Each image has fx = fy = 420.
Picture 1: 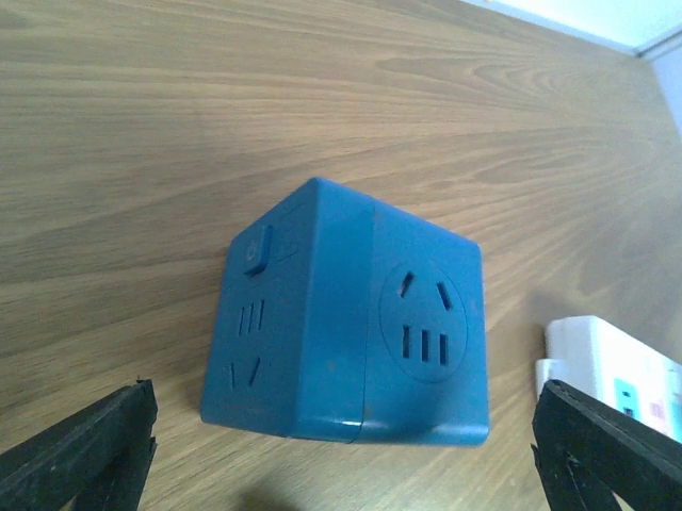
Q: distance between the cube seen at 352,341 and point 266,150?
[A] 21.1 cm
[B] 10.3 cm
[B]
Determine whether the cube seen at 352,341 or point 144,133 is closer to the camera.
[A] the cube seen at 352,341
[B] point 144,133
[A]
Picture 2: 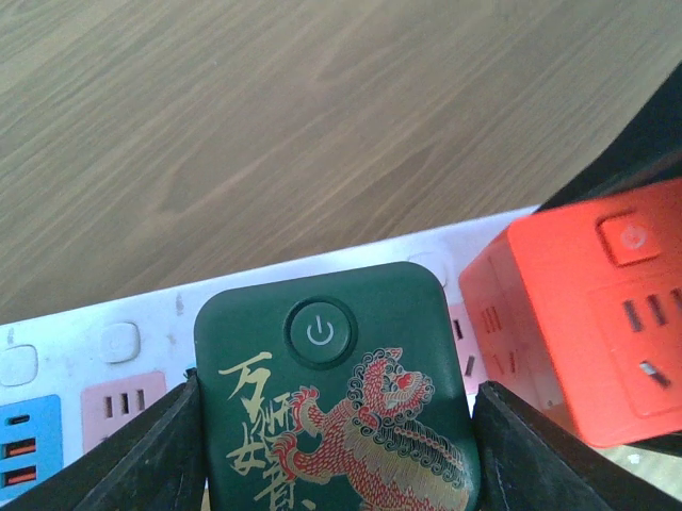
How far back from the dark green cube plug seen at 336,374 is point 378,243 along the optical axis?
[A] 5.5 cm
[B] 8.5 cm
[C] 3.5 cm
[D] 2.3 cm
[B]
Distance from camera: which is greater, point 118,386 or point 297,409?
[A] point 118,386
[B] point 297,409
[A]
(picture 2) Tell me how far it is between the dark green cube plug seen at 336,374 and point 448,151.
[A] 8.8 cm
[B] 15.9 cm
[B]
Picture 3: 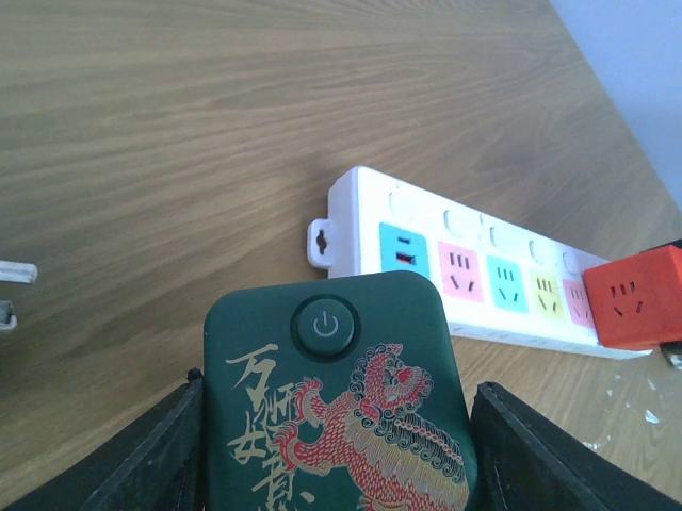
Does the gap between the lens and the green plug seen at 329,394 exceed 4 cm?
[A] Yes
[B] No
[A]
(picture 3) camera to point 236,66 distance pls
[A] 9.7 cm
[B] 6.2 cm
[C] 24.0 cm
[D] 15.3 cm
[C]
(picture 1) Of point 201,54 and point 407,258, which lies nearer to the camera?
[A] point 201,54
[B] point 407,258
[B]
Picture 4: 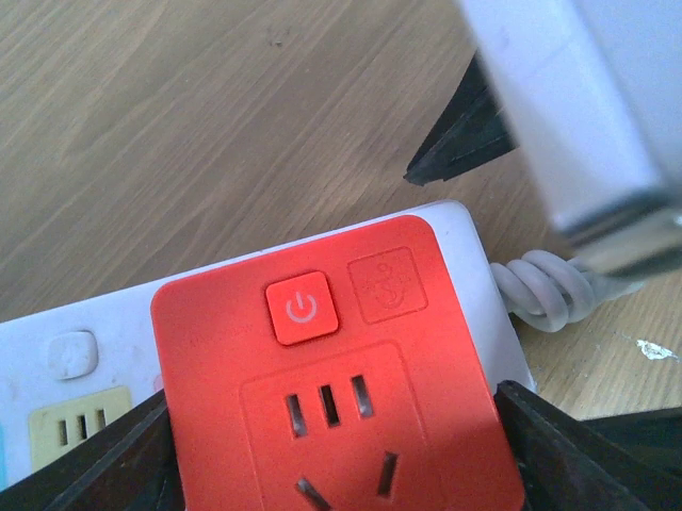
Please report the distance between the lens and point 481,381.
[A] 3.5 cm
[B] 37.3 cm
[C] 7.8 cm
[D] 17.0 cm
[C]
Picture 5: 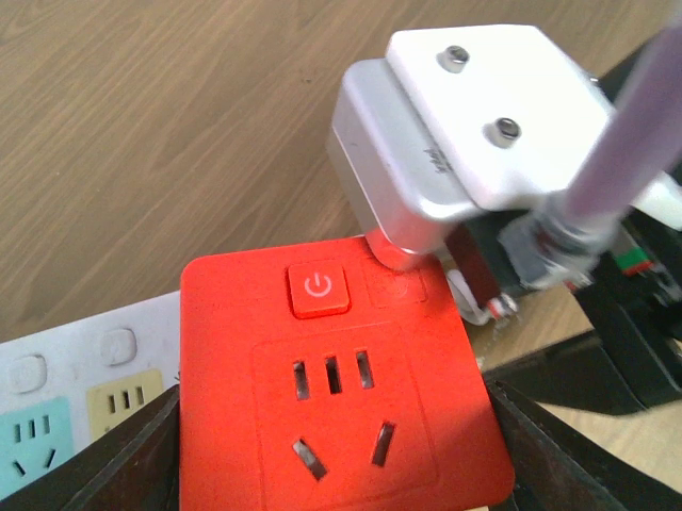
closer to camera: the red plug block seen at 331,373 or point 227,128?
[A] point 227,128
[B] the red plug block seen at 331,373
[B]
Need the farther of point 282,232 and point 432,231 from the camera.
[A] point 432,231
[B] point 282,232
[B]
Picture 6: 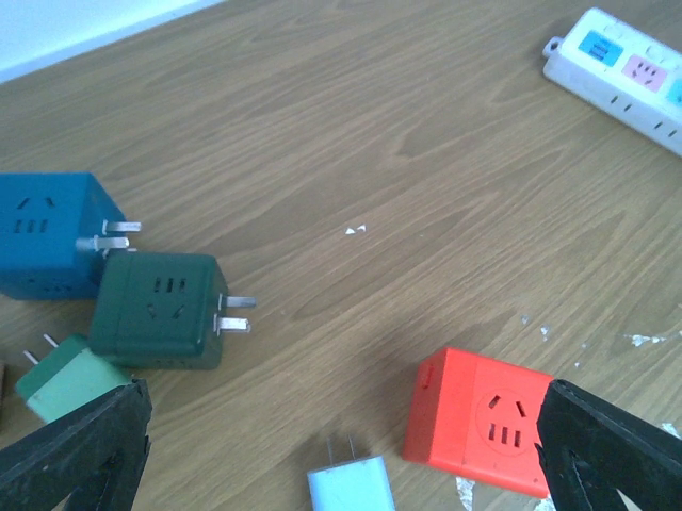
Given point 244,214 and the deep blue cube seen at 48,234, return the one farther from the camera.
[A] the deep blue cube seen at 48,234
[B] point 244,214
[B]
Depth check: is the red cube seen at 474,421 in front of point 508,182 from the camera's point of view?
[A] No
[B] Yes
[B]
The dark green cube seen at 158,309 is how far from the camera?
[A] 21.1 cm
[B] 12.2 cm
[A]
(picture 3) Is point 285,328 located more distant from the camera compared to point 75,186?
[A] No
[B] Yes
[A]
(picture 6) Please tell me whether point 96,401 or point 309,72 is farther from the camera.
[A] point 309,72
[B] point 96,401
[A]
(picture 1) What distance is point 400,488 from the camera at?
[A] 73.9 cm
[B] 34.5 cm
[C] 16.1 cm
[C]
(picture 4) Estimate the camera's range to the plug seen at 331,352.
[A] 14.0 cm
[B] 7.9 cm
[B]
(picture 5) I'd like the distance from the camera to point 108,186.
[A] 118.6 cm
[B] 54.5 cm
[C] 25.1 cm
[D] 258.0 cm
[C]
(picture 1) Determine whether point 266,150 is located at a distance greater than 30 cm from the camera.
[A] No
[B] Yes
[A]
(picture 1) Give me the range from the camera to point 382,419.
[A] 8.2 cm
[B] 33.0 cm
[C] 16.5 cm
[A]
